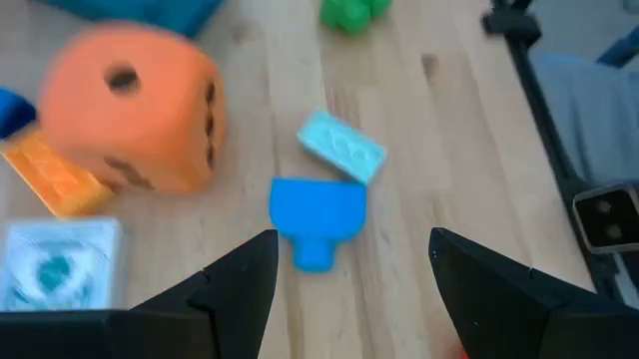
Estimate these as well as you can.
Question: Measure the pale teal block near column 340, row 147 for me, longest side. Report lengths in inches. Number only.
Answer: 3

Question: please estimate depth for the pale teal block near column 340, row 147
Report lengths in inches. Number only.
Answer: 10

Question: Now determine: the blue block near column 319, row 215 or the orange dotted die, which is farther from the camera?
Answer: blue block

